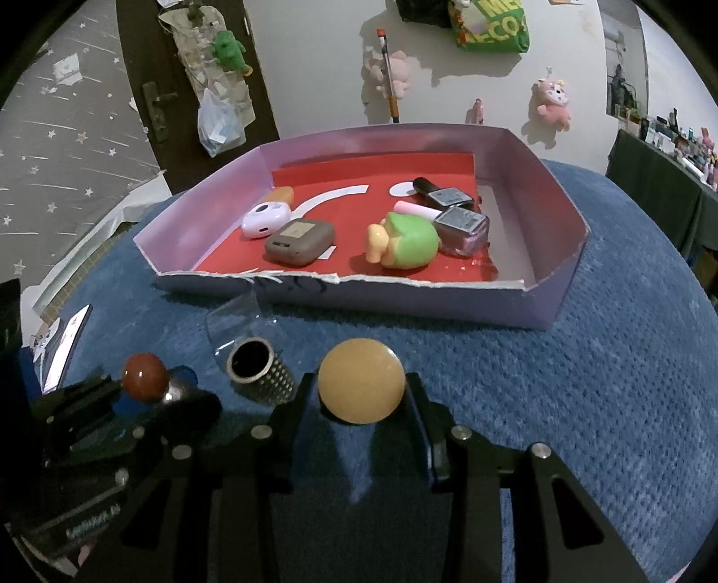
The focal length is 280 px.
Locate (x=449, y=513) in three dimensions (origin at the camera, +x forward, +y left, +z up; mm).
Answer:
(85, -37, -82)

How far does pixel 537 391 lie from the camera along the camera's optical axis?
4.38 inches

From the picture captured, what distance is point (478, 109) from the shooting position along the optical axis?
893 mm

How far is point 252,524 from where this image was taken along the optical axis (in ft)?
0.142

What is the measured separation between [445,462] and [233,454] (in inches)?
2.44

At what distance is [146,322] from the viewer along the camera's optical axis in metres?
0.203

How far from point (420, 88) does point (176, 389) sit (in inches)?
54.57

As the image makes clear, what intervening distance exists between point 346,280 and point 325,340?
0.044 meters

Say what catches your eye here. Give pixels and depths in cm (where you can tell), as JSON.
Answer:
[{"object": "knurled metal cup", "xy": [260, 365]}, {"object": "lilac box", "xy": [561, 251], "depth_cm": 11.2}, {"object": "white earbud case", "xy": [264, 219], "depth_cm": 23.9}, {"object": "tan ball", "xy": [361, 380], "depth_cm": 11.1}, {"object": "red ball", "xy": [146, 376], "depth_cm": 9.9}, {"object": "brown case", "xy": [299, 241], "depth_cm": 19.5}]

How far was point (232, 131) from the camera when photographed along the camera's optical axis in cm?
83.1

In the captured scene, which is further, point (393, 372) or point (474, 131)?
point (474, 131)

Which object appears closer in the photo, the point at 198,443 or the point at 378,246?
the point at 198,443

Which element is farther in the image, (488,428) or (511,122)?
(511,122)

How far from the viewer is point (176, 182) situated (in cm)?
74.6

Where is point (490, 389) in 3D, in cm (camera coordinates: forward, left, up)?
(11.9, -6.3, -3.8)

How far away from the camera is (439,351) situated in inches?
5.49

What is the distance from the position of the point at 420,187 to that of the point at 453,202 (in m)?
0.054

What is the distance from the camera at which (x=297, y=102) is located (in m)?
1.113
